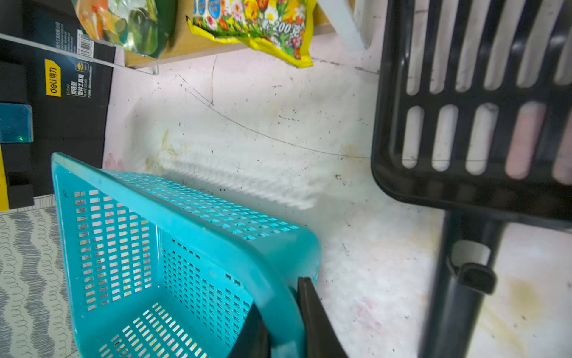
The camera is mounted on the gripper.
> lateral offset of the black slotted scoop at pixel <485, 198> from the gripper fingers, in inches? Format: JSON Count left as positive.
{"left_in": -4.0}
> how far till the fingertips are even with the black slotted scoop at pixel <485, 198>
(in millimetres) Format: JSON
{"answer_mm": 23}
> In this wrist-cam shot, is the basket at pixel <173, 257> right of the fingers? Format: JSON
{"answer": false}
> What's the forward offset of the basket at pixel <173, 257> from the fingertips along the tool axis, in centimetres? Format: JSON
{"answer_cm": 13.6}
